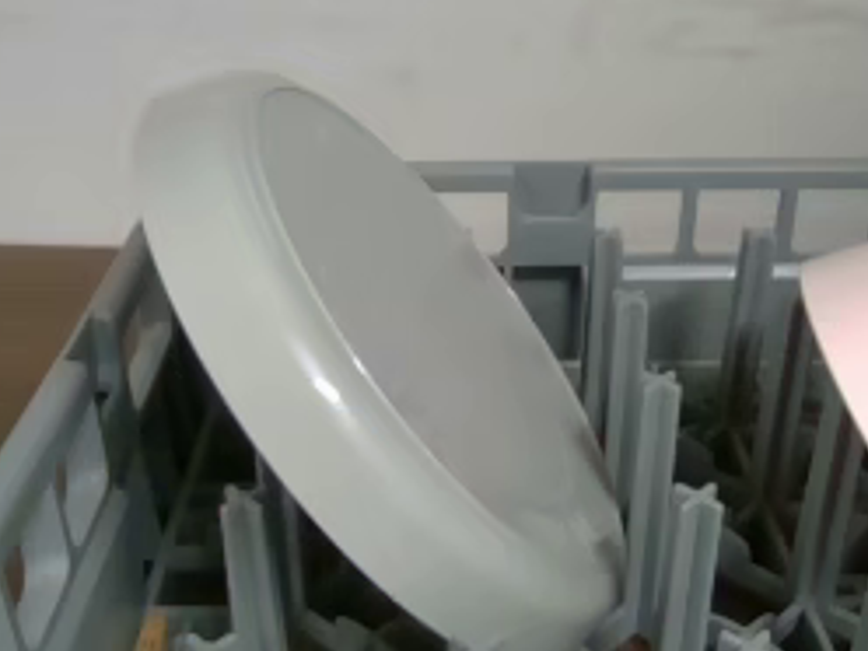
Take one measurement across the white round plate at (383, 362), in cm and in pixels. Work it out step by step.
True size ≈ 16.1 cm
Opposite edges: (186, 89), (576, 640)
Size in the image = √((576 - 186)² + (640 - 89)²) = 675 px
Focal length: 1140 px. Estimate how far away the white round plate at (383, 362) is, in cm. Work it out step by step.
Depth = focal length · true size / size in the image = 1140 · 16.1 / 675 = 27.2 cm
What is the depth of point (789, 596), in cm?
35.5
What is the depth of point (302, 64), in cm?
58.8
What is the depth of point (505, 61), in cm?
58.1
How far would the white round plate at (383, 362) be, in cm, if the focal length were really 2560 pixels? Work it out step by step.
Depth = focal length · true size / size in the image = 2560 · 16.1 / 675 = 61.1 cm
